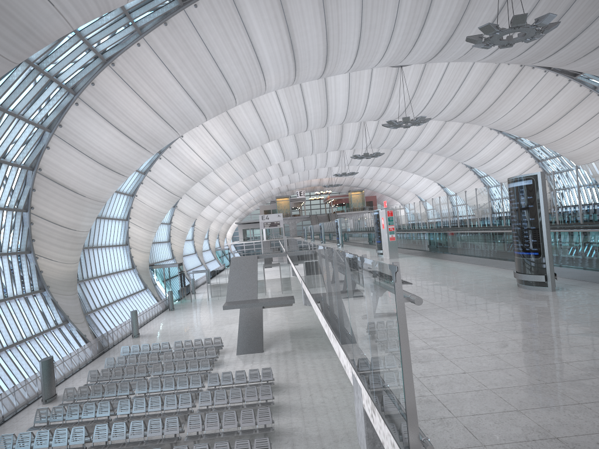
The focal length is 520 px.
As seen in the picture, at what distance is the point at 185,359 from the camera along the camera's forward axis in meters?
25.6

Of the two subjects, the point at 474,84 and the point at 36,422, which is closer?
the point at 36,422

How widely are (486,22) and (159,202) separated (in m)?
31.3

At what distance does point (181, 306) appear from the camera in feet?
166

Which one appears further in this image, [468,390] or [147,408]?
[147,408]

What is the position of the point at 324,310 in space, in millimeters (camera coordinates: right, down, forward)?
(357, 1240, 7455)

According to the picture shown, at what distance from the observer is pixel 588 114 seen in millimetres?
47045

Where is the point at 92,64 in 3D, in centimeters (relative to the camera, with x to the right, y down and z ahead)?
(-980, -756, 2451)

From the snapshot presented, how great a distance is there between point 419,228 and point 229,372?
10969 millimetres

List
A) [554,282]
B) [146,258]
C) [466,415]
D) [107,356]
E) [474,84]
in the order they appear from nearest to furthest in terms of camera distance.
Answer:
[466,415], [554,282], [107,356], [474,84], [146,258]

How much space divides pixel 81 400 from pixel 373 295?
68.5 ft

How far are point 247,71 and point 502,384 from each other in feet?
90.9

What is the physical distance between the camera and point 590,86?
44570 mm

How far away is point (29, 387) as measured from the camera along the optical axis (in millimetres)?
22265

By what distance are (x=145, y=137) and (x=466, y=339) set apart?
2753 centimetres

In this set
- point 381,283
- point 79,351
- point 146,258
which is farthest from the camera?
point 146,258

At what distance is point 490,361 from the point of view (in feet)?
14.9

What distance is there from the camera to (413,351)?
514cm

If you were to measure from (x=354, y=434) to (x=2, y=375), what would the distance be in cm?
1584

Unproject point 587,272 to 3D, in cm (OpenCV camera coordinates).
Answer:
(489, 82, 880)

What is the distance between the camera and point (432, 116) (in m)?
51.7

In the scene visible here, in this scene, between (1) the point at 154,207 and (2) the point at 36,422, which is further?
(1) the point at 154,207

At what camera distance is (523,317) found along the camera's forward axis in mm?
6286
